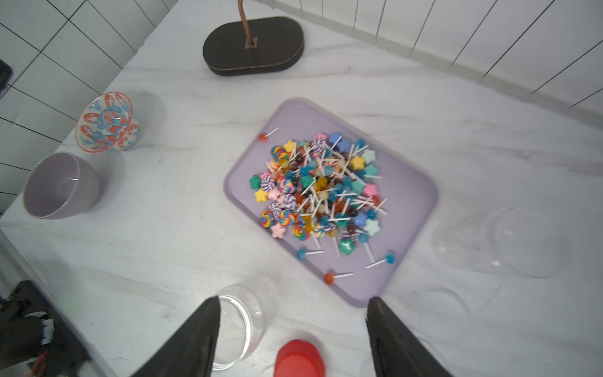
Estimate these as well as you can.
To line the tool tip up with the red lid, do you move up or down in the image? Reply in plain English.
Answer:
It has to go down to point at the red lid.
How far forward must the end effector still travel before its fingertips draw even with the red lid? I need it in centimetres. Reply in plain English.
Answer:
9.3 cm.
how far left-right is the red lid relative to the hand
I need it in centimetres. Reply in plain English.
Answer:
0.6 cm right to line up with the red lid.
